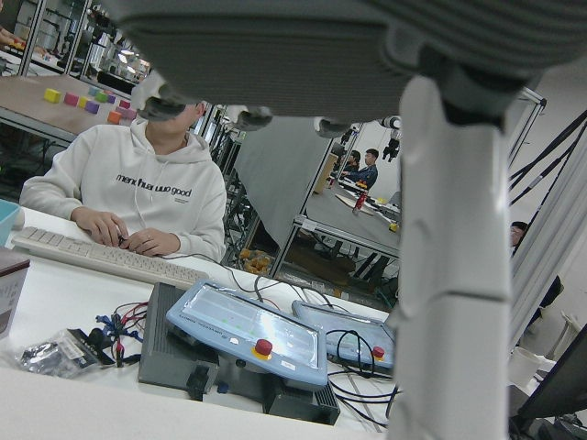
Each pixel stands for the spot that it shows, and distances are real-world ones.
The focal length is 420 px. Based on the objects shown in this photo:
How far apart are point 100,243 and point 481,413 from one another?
113.1 centimetres

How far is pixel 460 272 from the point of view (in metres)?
0.074

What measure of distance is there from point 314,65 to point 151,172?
4.520ft

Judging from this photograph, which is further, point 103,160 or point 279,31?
point 103,160

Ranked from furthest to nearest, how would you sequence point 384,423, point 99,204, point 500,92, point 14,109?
point 14,109 > point 99,204 > point 384,423 > point 500,92

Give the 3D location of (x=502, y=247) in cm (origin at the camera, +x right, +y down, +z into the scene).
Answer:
(3.6, 0.5, 7.4)

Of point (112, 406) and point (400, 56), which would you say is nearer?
point (400, 56)

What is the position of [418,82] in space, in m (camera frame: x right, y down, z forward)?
(0.024, -0.027, 0.083)

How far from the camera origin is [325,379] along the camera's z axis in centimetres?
72.4

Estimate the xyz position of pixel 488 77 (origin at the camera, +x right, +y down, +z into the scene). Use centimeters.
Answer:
(3.4, -2.5, 7.4)

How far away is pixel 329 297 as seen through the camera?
53.40 inches

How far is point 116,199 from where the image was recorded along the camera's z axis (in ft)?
4.388

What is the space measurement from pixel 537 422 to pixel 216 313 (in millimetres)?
895

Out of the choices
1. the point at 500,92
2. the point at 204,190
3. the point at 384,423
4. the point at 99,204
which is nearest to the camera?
the point at 500,92

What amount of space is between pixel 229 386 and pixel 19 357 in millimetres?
327

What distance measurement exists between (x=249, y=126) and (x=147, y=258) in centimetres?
94.6

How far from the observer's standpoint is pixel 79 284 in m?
0.864

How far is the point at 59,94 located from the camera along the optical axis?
8.374ft

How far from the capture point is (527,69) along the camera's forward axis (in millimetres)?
74

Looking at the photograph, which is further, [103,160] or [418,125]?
[103,160]

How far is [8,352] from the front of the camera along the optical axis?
24.39 inches

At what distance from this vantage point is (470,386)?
7.1cm

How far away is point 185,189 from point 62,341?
814 mm
